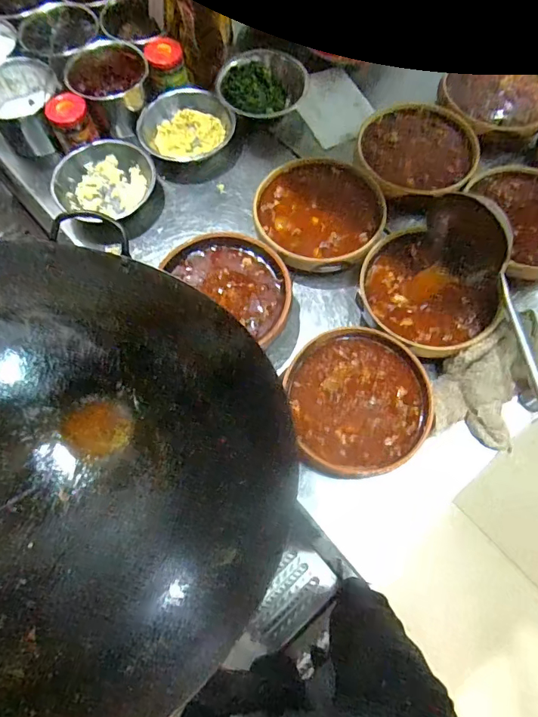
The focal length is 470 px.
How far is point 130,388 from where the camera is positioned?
23.32 inches

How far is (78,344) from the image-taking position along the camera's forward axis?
0.602 meters

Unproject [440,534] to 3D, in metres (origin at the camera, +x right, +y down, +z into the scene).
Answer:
(0.479, 0.492, 1.312)

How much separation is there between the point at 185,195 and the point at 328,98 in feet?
1.058

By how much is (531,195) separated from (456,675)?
1.189 m

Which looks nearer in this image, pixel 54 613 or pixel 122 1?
pixel 54 613

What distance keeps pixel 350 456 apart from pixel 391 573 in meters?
0.905

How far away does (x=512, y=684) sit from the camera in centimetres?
120.9

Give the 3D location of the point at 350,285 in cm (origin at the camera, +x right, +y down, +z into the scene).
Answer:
(12.8, -11.5, 74.1)

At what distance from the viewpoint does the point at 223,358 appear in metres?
0.568

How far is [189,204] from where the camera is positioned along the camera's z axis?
0.814 m

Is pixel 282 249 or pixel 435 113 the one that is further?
pixel 435 113

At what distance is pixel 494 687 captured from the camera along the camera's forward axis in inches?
47.71

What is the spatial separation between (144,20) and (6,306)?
0.650m

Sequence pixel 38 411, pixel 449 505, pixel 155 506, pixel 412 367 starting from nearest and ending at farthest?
pixel 155 506 → pixel 38 411 → pixel 412 367 → pixel 449 505

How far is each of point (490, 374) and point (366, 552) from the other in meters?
0.910

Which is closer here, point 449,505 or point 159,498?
point 159,498

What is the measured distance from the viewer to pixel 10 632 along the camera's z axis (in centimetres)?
41.5

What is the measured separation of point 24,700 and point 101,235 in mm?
629

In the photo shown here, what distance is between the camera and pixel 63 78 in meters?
0.799

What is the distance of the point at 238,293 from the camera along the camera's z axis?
0.702 meters

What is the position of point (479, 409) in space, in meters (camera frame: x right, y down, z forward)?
(0.283, 0.069, 0.634)

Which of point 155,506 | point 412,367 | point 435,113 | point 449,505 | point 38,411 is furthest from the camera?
point 449,505
